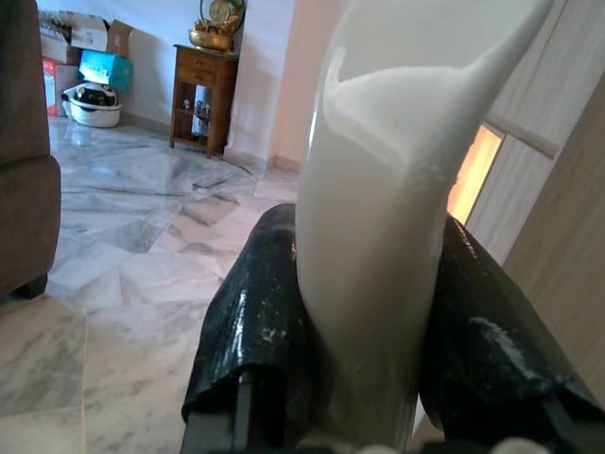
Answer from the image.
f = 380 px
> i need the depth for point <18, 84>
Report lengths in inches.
It's 34.2 in away.
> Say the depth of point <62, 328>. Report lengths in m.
The camera is 1.090 m from point <62, 328>.
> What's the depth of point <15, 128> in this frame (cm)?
Maybe 88.6 cm.
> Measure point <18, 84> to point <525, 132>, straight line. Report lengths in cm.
Somewhere around 119.4 cm.
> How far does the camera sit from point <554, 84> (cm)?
88.0 cm from the camera.
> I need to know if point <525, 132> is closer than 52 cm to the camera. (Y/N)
N
